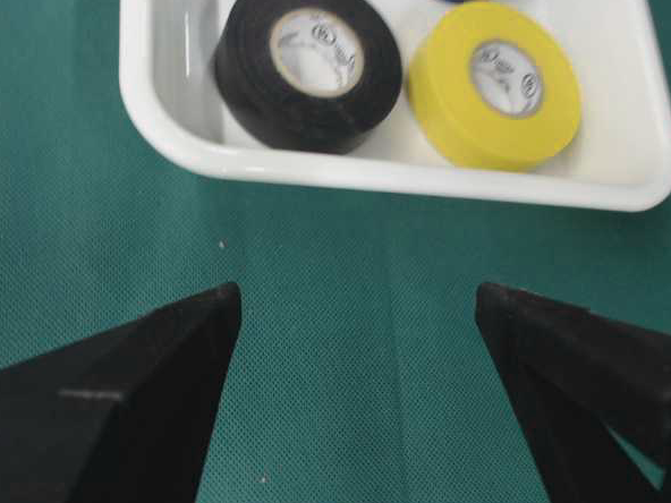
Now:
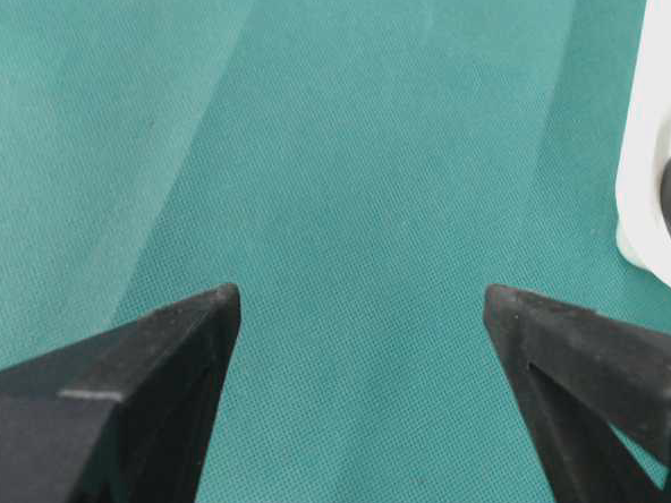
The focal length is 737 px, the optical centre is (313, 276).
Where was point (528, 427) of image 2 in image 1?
on the gripper
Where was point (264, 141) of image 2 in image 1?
out of view
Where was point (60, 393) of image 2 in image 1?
on the gripper
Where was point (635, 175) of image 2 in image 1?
[136, 75]
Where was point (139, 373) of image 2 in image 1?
on the gripper
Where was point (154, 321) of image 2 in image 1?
on the gripper
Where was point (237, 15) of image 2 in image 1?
out of view
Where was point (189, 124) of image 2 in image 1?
out of view
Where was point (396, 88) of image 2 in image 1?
out of view
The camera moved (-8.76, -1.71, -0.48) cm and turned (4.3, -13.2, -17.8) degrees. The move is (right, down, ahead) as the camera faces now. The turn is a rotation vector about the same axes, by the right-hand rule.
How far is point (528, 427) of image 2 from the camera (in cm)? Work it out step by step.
Match in image 1: it moves with the camera, so can't triangulate
Depth by eye ~ 13.3 cm
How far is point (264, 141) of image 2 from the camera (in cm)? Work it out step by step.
Match in image 1: out of view, so can't triangulate
Depth by eye ~ 26.2 cm
